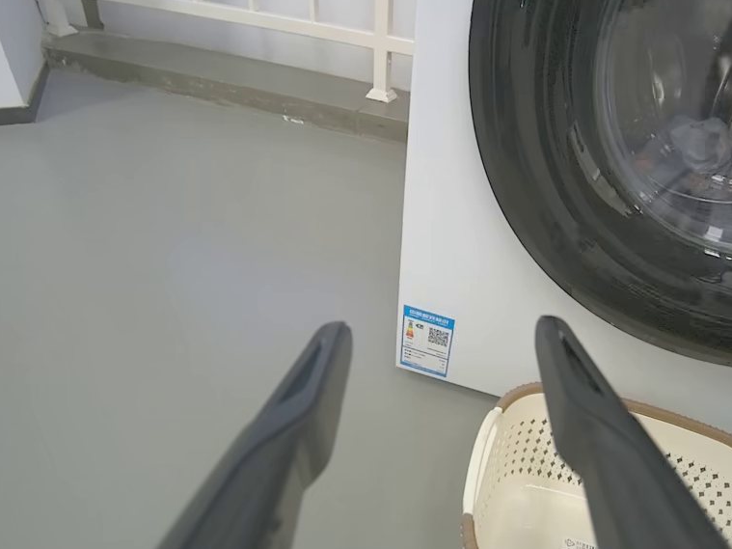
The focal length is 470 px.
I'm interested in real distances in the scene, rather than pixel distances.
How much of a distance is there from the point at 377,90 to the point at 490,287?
78.9 cm

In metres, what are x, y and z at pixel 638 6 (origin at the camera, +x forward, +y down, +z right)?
(0.305, -0.199, 0.199)

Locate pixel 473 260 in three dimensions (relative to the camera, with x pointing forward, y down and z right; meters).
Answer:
(0.456, -0.013, 0.105)

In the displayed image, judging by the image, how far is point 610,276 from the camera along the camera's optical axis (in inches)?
14.86

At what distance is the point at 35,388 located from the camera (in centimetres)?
59.2

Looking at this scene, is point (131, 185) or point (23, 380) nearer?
point (23, 380)

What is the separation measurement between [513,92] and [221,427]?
1.491 feet

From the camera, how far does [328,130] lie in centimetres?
118.4

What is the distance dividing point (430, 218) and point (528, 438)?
247 millimetres

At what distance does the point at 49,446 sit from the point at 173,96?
3.319 ft

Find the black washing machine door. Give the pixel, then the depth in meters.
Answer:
(535,155), 0.352 meters

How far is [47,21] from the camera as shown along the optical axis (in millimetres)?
1307

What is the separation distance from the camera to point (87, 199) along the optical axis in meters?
0.90

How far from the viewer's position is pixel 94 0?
1.32m

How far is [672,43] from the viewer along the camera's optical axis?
0.32 m

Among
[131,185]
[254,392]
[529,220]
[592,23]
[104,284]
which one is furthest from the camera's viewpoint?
[131,185]

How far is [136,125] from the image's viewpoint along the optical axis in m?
1.15

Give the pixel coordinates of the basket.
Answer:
(709, 492)

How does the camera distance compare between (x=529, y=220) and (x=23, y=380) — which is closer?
(x=529, y=220)
